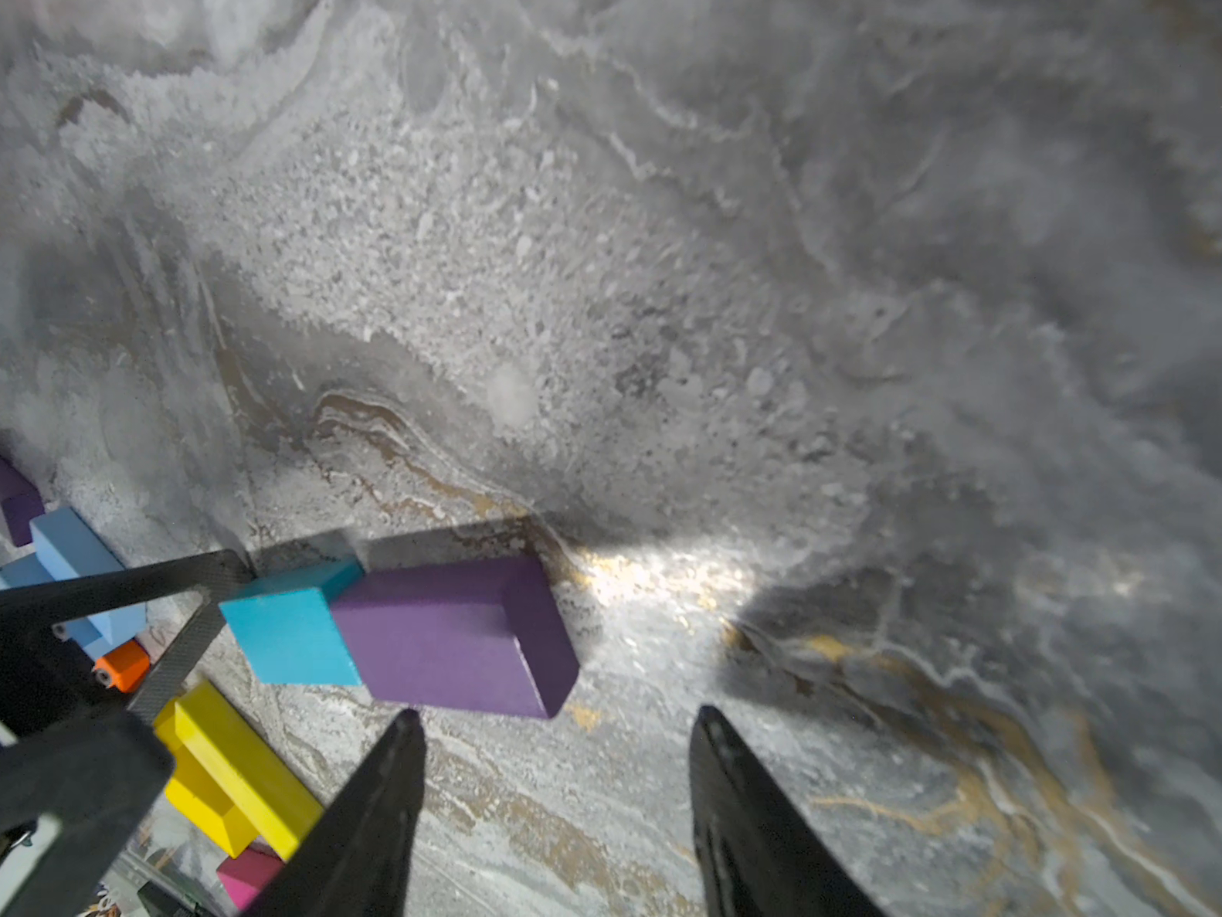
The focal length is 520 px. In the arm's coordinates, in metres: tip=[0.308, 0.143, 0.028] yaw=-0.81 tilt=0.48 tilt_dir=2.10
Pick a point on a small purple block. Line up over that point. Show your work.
Small purple block: pixel (453, 635)
Spot straight below the gripper: (615, 654)
Error right in the image ≈ -0.032 m
Error up in the image ≈ 0.004 m
Image right, in the arm's axes = (cos(yaw), sin(yaw)) = (cos(-0.81), sin(-0.81)) = (0.689, -0.724)
Image up, in the arm's axes = (-sin(yaw), cos(yaw)) = (0.724, 0.689)
Move = error right · image right + error up · image up = -0.032 · (0.689, -0.724) + 0.004 · (0.724, 0.689) = (-0.019, 0.026) m
Goal = tip + move = (0.308, 0.143) + (-0.019, 0.026) = (0.289, 0.169) m
Distance to move = √((-0.019)² + 0.026²) = 0.032 m
Already lined up (within 0.02 m)? 0.032 ≥ 0.02, so no
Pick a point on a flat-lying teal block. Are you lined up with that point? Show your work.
Flat-lying teal block: pixel (278, 616)
Spot straight below the gripper: (615, 654)
Error right in the image ≈ -0.099 m
Error up in the image ≈ -0.017 m, ignoring height (the point only appears above the landing spot because of the viewpoint)
Image right, in the arm's axes = (cos(yaw), sin(yaw)) = (cos(-0.81), sin(-0.81)) = (0.689, -0.724)
Image up, in the arm's axes = (-sin(yaw), cos(yaw)) = (0.724, 0.689)
Move = error right · image right + error up · image up = -0.099 · (0.689, -0.724) + (-0.017) · (0.724, 0.689) = (-0.081, 0.060) m
Goal = tip + move = (0.308, 0.143) + (-0.081, 0.060) = (0.227, 0.203) m
Distance to move = √((-0.081)² + 0.060²) = 0.101 m
Lined up (within 0.02 m)? 0.101 ≥ 0.02, so no
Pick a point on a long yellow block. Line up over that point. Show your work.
Long yellow block: pixel (247, 770)
Spot straight below the gripper: (615, 654)
Error right in the image ≈ -0.162 m
Error up in the image ≈ -0.121 m
Image right, in the arm's axes = (cos(yaw), sin(yaw)) = (cos(-0.81), sin(-0.81)) = (0.689, -0.724)
Image up, in the arm's axes = (-sin(yaw), cos(yaw)) = (0.724, 0.689)
Move = error right · image right + error up · image up = -0.162 · (0.689, -0.724) + (-0.121) · (0.724, 0.689) = (-0.199, 0.034) m
Goal = tip + move = (0.308, 0.143) + (-0.199, 0.034) = (0.109, 0.177) m
Distance to move = √((-0.199)² + 0.034²) = 0.202 m
Already lined up (within 0.02 m)? 0.202 ≥ 0.02, so no
